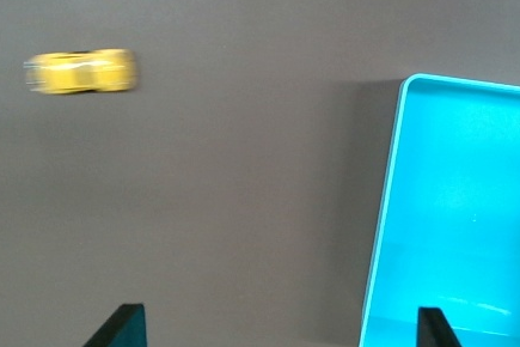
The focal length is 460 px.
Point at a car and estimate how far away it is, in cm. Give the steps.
Pixel: (80, 73)
Edge pixels: (25, 74), (137, 69)
Size in the image = sqrt((137 - 25)^2 + (74 - 69)^2) = 112 px
Real size: about 13.7 cm
Distance = focal length * real size / size in the image = 460 * 13.7 / 112 = 56.3 cm
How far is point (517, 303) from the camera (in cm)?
56.7
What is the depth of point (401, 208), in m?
0.551
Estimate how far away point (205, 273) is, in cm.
58.6
